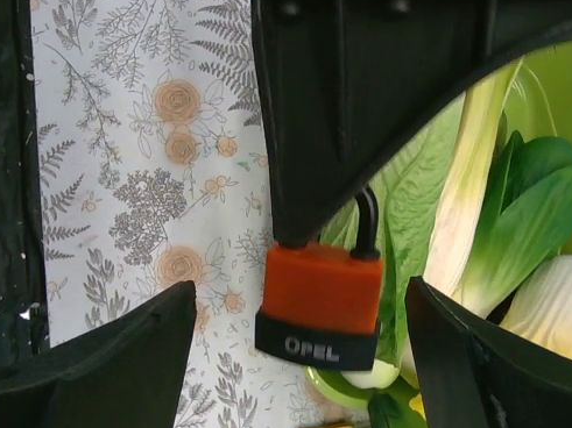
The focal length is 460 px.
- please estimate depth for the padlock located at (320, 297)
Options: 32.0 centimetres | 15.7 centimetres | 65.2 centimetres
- 15.7 centimetres
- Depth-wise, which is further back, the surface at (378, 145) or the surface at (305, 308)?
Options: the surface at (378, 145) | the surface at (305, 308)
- the surface at (305, 308)
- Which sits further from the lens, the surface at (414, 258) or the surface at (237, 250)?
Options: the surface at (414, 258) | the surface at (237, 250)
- the surface at (237, 250)
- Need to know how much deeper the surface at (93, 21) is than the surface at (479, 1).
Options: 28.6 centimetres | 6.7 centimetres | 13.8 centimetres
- 28.6 centimetres
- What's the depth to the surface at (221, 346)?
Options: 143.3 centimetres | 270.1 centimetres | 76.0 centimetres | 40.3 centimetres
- 40.3 centimetres
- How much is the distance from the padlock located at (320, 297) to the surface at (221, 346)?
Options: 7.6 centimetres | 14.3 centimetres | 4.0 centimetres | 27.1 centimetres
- 27.1 centimetres
